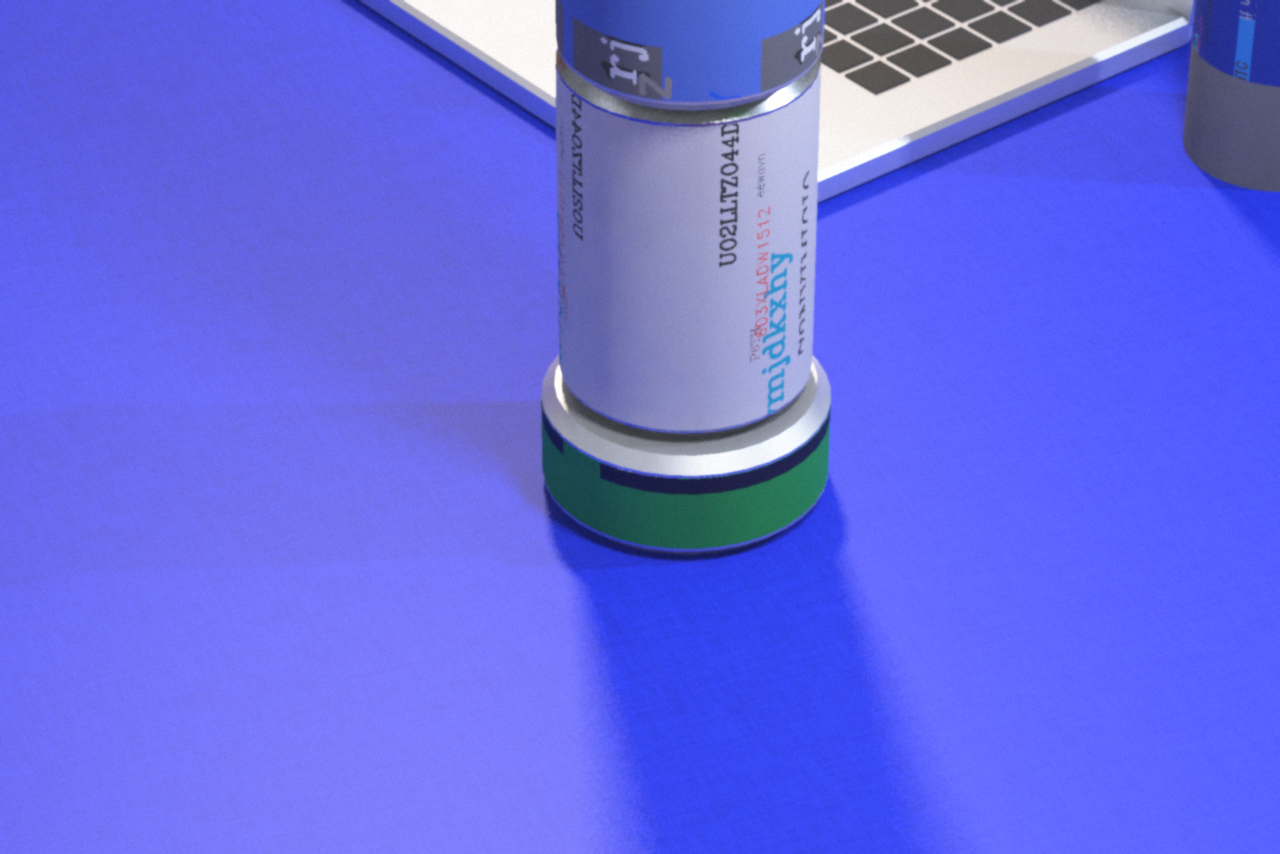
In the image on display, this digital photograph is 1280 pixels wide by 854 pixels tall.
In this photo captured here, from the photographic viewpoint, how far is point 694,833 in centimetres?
102.7

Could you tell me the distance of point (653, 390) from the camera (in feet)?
3.620

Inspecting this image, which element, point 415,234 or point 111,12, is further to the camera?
point 111,12

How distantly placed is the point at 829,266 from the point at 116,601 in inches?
10.85

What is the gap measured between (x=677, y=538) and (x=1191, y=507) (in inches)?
6.08

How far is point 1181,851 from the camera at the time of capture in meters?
1.021

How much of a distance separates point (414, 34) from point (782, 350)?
316 millimetres

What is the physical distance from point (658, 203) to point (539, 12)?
0.317m

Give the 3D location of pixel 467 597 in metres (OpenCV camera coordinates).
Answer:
(-0.049, 0.049, 1.111)

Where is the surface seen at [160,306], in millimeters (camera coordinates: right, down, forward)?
(-152, -38, 1236)

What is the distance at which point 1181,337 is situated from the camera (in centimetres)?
122.2

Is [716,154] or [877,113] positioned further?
[877,113]

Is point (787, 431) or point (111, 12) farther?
point (111, 12)

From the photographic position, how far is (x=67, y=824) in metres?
1.030

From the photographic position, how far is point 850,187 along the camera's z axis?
1.292 meters

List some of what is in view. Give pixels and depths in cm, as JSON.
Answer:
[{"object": "can", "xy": [686, 255], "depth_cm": 107.6}]

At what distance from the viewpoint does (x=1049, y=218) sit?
1.280 metres

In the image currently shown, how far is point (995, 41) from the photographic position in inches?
53.26
